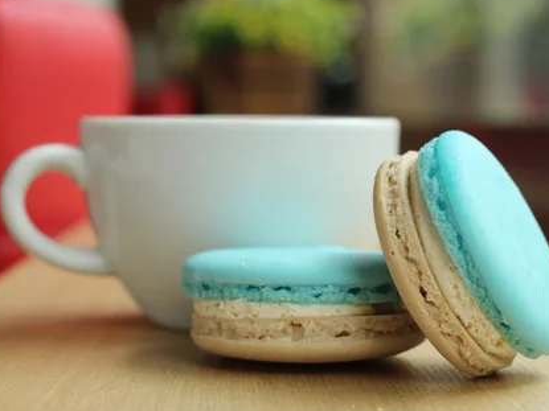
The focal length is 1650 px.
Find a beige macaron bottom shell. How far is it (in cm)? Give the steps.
Location: (302, 333)
Opposite edges: (191, 331), (423, 338)
Size in pixels = sqrt((423 - 191)^2 + (338 - 331)^2) = 232 px
Actual size ≈ 4.8 cm
Distance from the camera = focal length * actual size / size in pixels = 1650 * 4.8 / 232 = 34.1 cm
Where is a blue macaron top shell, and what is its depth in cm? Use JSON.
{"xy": [495, 242], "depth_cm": 32.3}
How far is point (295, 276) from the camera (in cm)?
34.1
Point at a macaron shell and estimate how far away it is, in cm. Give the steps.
Location: (310, 349)
Opposite edges: (199, 346), (421, 341)
Size in pixels = sqrt((421 - 199)^2 + (346 - 341)^2) = 222 px
Actual size ≈ 4.6 cm
Distance from the camera = focal length * actual size / size in pixels = 1650 * 4.6 / 222 = 34.2 cm
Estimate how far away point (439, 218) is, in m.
0.328
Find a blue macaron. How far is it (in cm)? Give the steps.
Location: (296, 304)
Opposite edges: (185, 291), (413, 320)
Size in pixels = sqrt((413 - 185)^2 + (320 - 291)^2) = 230 px
Actual size ≈ 4.8 cm
Distance from the camera = focal length * actual size / size in pixels = 1650 * 4.8 / 230 = 34.4 cm
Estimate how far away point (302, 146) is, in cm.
37.8
